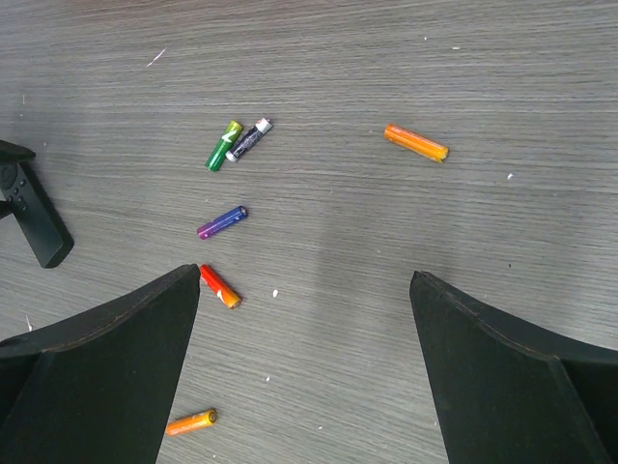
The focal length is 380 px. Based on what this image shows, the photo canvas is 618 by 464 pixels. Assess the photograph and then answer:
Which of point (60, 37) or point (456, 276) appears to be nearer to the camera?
point (456, 276)

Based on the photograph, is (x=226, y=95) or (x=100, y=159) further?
(x=100, y=159)

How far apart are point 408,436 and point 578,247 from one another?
0.492 ft

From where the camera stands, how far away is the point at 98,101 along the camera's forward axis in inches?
14.23

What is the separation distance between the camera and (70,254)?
14.15 inches

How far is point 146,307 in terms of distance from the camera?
10.2cm

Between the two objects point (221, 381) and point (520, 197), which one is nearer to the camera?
point (520, 197)

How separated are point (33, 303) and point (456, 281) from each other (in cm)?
39.6

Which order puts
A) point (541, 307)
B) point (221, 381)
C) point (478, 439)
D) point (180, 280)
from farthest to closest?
point (221, 381) → point (541, 307) → point (180, 280) → point (478, 439)

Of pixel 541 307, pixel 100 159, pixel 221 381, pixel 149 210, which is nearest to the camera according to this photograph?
pixel 541 307

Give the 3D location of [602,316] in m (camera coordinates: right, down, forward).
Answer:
(0.158, 0.046, 0.202)

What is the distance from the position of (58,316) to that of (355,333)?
0.293 meters

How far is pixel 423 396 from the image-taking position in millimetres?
233

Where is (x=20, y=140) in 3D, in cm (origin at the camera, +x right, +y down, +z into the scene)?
(-31.1, -9.8, 40.1)

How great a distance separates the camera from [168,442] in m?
0.301

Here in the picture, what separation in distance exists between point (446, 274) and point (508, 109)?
0.106 m

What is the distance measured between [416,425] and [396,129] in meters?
0.187

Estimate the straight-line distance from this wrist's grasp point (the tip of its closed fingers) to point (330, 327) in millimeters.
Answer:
120

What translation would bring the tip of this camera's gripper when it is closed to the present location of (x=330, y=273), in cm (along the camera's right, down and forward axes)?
(1.7, 1.1, 11.2)

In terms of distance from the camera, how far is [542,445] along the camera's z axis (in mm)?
69

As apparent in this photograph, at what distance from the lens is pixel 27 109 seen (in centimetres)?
40.1

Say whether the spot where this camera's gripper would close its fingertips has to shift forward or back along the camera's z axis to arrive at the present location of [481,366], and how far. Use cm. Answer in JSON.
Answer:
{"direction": "back", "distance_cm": 6.1}

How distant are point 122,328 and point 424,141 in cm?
20.3

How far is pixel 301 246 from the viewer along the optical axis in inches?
10.67

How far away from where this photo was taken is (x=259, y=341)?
0.911ft

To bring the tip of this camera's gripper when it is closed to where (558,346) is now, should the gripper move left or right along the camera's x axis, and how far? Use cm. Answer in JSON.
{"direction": "right", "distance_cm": 5.2}

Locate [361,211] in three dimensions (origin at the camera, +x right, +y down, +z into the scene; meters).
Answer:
(0.035, -0.014, 0.257)
